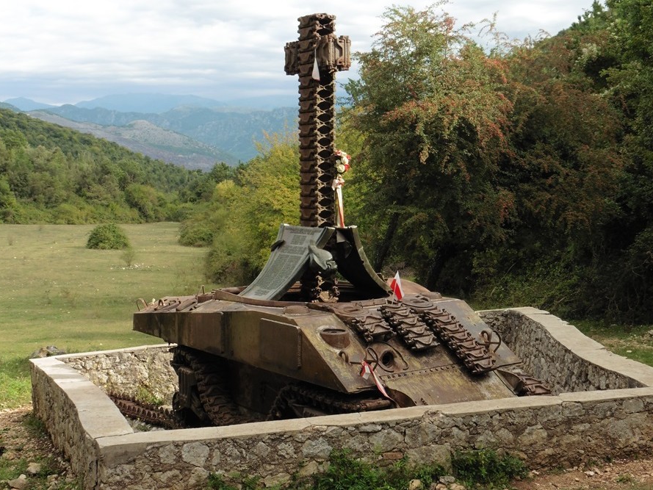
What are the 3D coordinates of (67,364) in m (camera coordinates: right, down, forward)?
(-3.09, 1.43, 10.23)

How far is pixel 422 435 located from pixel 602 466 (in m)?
1.50

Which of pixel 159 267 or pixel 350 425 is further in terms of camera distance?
pixel 159 267

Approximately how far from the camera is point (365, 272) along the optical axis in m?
8.67

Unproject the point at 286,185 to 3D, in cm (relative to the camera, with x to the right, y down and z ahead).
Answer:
(-118, -174, 2522)

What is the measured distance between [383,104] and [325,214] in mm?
9826

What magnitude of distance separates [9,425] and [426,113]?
33.9 feet

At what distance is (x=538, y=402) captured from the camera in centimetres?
666

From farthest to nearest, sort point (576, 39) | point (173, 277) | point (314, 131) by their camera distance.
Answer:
point (173, 277)
point (576, 39)
point (314, 131)

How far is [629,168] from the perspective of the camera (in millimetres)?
16572

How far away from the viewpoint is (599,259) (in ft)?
56.8

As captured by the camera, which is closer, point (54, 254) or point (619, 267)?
point (619, 267)

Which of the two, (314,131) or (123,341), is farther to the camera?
(123,341)

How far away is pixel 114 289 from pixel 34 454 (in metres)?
20.9

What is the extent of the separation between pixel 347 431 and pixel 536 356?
15.7ft

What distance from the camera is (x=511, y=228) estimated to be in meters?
19.4

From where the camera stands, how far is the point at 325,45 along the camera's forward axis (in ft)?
29.0

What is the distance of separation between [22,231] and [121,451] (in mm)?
39526

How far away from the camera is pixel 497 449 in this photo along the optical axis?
6.50m

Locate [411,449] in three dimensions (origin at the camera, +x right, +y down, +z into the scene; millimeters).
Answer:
(621, 1493, 6299)

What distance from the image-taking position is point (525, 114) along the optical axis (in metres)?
18.5

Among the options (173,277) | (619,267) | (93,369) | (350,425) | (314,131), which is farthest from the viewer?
(173,277)

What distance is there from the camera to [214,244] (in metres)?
34.1
